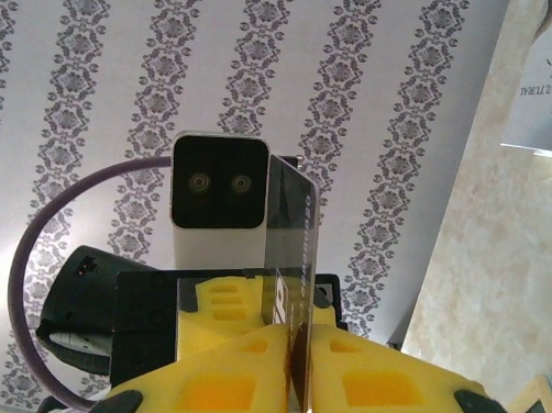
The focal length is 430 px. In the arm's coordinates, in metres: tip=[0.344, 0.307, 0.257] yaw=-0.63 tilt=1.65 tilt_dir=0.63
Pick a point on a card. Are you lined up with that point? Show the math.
Card: pixel (291, 245)
Where the gripper would land if lowered vertically: right of the picture
Gap right in the picture ≈ 0.018 m, after correcting for the viewing angle (in raw pixels, the point is left of the landing spot)
Gap up in the picture ≈ 0.012 m
Picture right, in the arm's axes = (cos(yaw), sin(yaw)) = (cos(-0.63), sin(-0.63)) = (0.808, -0.589)
Picture up, in the arm's axes = (-sin(yaw), cos(yaw)) = (0.589, 0.808)
Move = gap right · picture right + gap up · picture up = 0.018 · (0.808, -0.589) + 0.012 · (0.589, 0.808) = (0.022, -0.001) m
Target = tip + move = (0.344, 0.307) + (0.022, -0.001) = (0.366, 0.306) m
Length of the move = √(0.022² + (-0.001)²) = 0.022 m
Lined up (within 0.02 m)? 0.022 ≥ 0.02, so no
